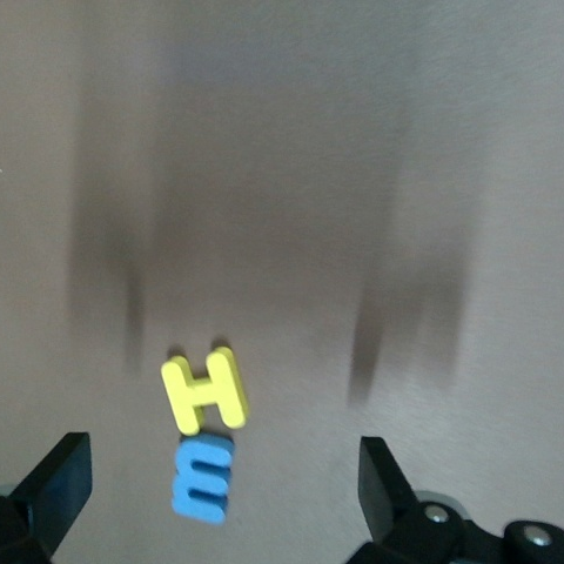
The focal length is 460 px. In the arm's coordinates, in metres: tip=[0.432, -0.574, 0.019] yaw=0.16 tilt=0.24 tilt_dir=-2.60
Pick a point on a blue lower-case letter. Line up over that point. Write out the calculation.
Blue lower-case letter: at (202, 455)
Spot straight below the gripper: (242, 429)
Offset right in the picture ≈ -0.017 m
Offset up in the picture ≈ -0.012 m
Picture right, in the arm's axes = (cos(yaw), sin(yaw)) = (cos(0.16), sin(0.16)) = (0.987, 0.159)
Picture up, in the arm's axes = (-sin(yaw), cos(yaw)) = (-0.159, 0.987)
Move = offset right × picture right + offset up × picture up = -0.017 × (0.987, 0.159) + (-0.012) × (-0.159, 0.987) = (-0.015, -0.015) m
Goal = tip + move = (0.432, -0.574) + (-0.015, -0.015) = (0.417, -0.589) m
Distance to move = √((-0.015)² + (-0.015)²) = 0.021 m
Lined up to begin with (within 0.02 m)? 0.021 ≥ 0.02, so no
